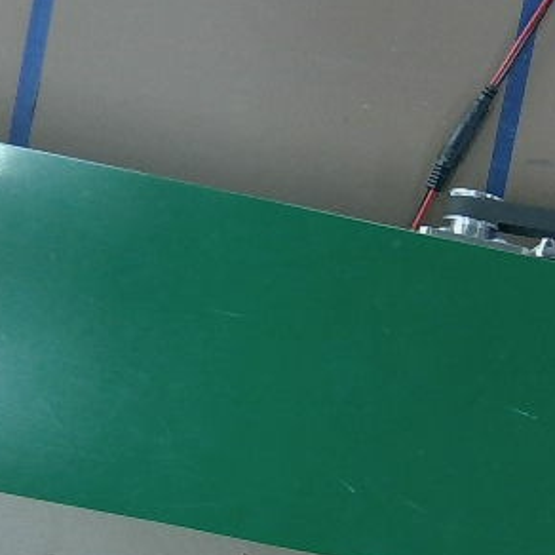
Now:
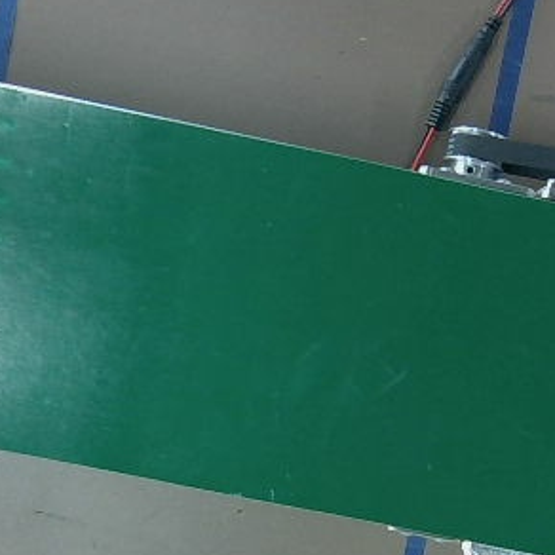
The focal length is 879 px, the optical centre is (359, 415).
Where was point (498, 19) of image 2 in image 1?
[494, 88]
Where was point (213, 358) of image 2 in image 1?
[223, 407]
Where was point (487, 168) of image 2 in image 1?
[484, 228]
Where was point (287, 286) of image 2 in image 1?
[294, 338]
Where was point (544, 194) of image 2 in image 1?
[538, 253]
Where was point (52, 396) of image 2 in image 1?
[68, 443]
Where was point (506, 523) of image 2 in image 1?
out of view
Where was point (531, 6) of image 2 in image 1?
[525, 76]
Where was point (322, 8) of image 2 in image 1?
[327, 78]
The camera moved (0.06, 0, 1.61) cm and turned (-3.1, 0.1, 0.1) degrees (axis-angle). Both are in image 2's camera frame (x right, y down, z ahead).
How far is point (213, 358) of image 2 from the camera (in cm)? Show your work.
Match in image 1: (223, 407)
Lens distortion: small
Without the rotation = (223, 407) rotated by (3.1, -0.1, -0.1) degrees = (221, 360)
Shift in x = 221 - 213 = 8 px, too small to triangulate
Estimated depth ≈ 37.2 cm
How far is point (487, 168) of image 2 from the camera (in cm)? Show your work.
Match in image 1: (484, 228)
Lens distortion: small
Without the rotation = (484, 228) rotated by (3.1, -0.1, -0.1) degrees = (484, 177)
Shift in y = 177 - 168 = 9 px, too small to triangulate
Estimated depth ≈ 38.8 cm
